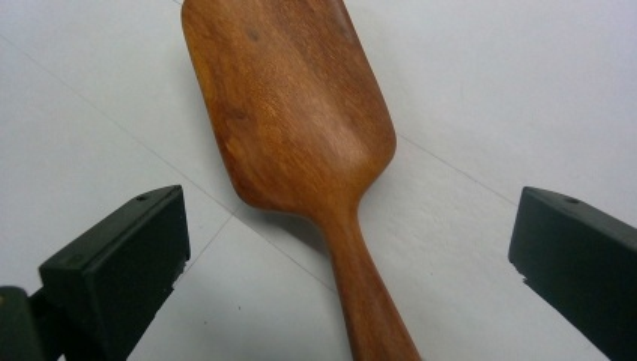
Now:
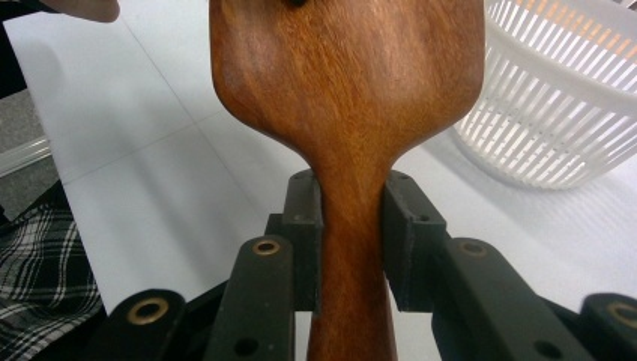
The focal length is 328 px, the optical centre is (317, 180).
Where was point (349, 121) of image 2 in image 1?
moved
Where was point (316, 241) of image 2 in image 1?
on the gripper
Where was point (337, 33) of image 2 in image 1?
moved
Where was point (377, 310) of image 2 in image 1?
on the gripper
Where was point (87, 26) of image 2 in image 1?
out of view
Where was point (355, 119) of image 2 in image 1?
moved
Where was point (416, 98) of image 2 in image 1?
moved
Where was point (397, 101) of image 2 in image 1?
moved
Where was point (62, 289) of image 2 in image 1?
out of view
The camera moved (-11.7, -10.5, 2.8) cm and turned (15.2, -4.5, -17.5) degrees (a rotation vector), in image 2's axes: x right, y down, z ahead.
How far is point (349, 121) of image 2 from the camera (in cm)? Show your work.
Match in image 1: it moved, so can't triangulate
Depth ≈ 8.4 cm
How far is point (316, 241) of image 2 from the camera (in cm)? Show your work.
Match in image 1: it moves with the camera, so can't triangulate
Depth ≈ 7.2 cm
